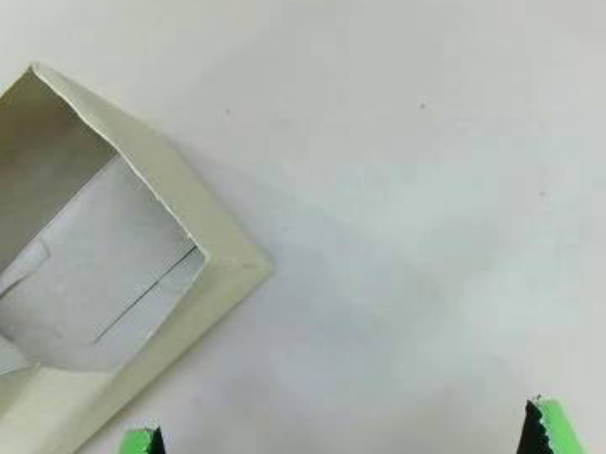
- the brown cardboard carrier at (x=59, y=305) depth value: 25.4 centimetres
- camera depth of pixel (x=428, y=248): 23.3 centimetres
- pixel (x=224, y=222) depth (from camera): 22.9 centimetres
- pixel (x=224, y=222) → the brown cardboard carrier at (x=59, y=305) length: 8.9 centimetres
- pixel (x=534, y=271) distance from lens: 22.6 centimetres
